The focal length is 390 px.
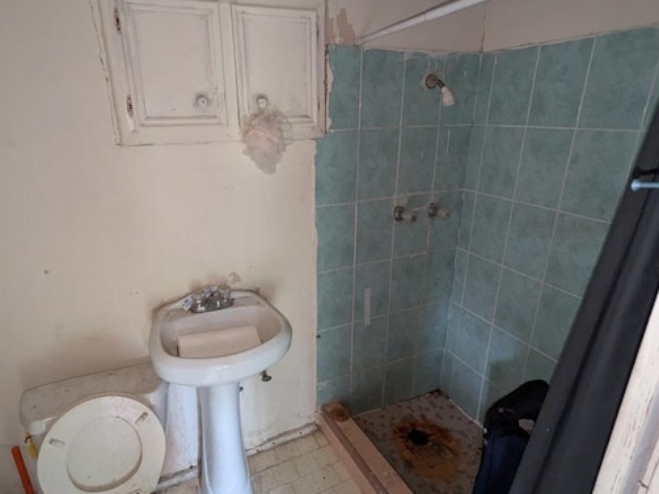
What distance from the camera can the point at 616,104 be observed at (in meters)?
1.30

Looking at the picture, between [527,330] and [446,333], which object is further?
[446,333]

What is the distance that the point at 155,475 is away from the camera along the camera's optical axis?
1.28 m

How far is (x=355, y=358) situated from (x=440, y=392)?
644 mm

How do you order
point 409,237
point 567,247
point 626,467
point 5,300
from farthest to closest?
point 409,237
point 567,247
point 5,300
point 626,467

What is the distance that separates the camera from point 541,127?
152 cm

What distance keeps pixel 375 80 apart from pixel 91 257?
1218mm

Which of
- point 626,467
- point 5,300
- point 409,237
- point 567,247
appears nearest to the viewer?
point 626,467

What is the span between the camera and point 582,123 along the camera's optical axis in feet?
4.56

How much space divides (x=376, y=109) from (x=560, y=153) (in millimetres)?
692

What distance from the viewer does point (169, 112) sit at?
123cm

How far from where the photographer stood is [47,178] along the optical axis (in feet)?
3.73

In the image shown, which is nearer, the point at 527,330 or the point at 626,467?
the point at 626,467

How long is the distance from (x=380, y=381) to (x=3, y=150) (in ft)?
5.93

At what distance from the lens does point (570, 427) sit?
2.64 ft

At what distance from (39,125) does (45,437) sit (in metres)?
0.93

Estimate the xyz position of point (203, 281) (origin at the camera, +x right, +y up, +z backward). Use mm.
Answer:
(-482, -131, -1442)

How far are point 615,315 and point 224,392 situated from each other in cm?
114

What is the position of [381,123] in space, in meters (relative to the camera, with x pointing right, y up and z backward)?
(0.21, 0.49, -1.59)

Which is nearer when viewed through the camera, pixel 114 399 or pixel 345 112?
pixel 114 399

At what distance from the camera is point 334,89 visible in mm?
1462

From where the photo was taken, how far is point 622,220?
75 centimetres

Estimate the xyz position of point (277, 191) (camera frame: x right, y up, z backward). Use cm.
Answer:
(-20, 21, -147)
